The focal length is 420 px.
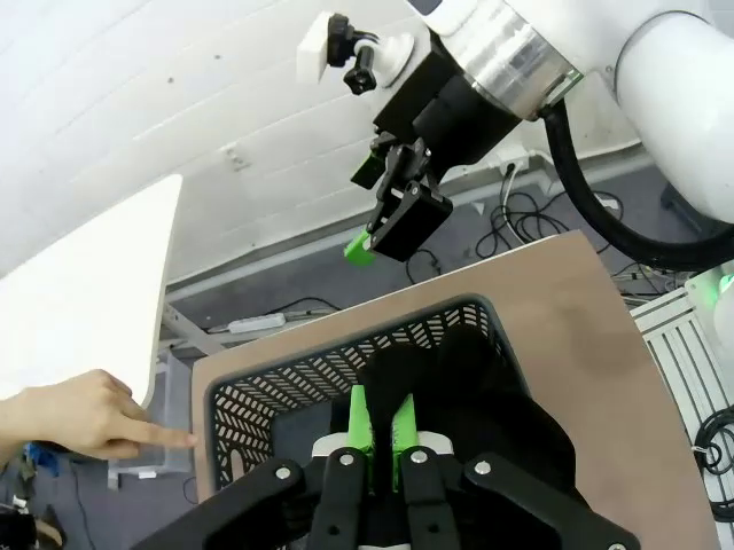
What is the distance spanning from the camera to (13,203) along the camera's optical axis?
1335 millimetres

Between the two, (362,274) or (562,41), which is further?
(362,274)

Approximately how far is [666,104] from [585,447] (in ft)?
1.171

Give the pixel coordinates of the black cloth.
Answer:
(487, 395)

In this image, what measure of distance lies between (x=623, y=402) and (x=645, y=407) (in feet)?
0.091

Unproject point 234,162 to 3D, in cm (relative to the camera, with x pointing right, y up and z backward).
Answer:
(-49.1, 43.2, -146.8)

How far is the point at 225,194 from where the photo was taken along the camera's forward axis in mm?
1587

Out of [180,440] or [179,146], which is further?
[179,146]

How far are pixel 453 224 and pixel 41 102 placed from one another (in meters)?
1.685

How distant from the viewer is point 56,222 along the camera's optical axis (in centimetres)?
149.2

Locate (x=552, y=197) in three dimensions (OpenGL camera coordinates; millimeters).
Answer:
(782, 337, -1615)

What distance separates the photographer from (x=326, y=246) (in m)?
1.853

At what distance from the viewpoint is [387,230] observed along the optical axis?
10.71 inches

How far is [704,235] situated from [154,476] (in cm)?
230.0

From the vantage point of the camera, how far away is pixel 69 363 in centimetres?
70.2

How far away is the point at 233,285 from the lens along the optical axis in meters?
1.913

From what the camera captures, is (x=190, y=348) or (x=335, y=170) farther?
(x=190, y=348)

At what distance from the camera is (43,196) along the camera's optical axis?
1361mm
